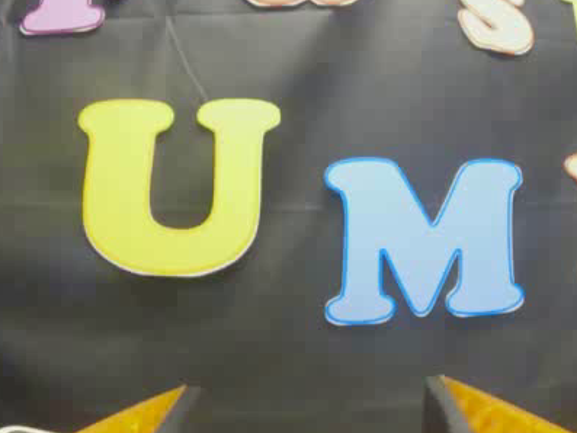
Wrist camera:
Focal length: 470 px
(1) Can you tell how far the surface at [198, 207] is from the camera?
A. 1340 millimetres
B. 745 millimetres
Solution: B
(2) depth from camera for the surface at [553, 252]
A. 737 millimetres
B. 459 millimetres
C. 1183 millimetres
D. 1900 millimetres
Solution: A
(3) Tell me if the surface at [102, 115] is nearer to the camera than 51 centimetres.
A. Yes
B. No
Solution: B
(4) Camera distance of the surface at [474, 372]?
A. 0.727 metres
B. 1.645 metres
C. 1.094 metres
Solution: A
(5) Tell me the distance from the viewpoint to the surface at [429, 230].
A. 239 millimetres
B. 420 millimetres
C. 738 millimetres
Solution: C
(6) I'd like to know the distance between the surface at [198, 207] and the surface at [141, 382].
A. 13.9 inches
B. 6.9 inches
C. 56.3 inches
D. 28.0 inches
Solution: A
